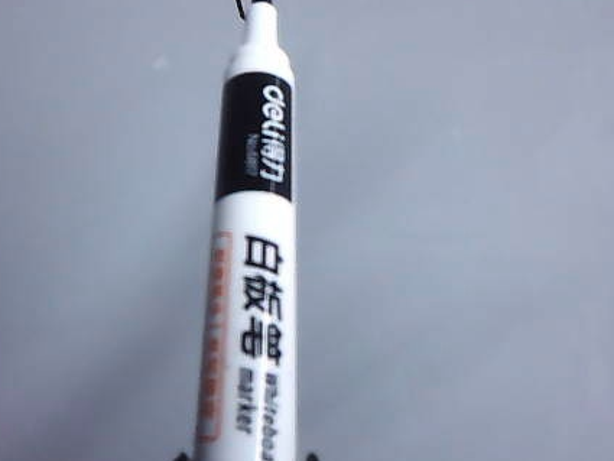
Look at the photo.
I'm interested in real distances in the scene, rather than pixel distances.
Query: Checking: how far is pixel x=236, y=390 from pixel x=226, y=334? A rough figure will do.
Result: about 1 centimeter
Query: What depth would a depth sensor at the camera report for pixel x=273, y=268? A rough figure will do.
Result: about 11 centimeters
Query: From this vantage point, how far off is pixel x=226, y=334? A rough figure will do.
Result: about 10 centimeters
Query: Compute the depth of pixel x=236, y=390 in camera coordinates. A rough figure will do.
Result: about 10 centimeters
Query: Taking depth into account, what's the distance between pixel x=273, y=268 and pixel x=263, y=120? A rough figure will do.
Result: about 3 centimeters
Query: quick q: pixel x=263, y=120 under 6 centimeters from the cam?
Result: no
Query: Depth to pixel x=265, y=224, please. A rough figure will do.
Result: about 11 centimeters
